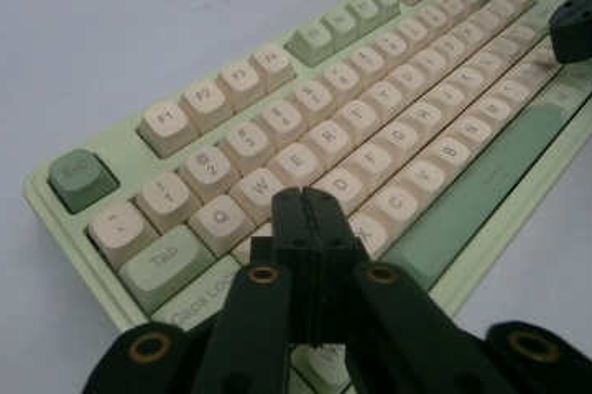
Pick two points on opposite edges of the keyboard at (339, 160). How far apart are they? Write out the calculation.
True size ≈ 23.6 cm
Edges: (27, 178), (579, 147)
Apparent size = sqrt((579 - 27)^2 + (178 - 147)^2) = 553 px
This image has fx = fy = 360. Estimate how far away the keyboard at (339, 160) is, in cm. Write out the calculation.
Depth = focal length * true size / apparent size = 360 * 23.6 / 553 = 15.4 cm
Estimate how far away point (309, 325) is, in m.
0.077
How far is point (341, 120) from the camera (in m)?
0.152
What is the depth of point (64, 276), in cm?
14.3
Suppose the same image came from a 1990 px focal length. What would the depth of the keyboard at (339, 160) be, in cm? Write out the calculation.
Depth = focal length * true size / apparent size = 1990 * 23.6 / 553 = 84.9 cm
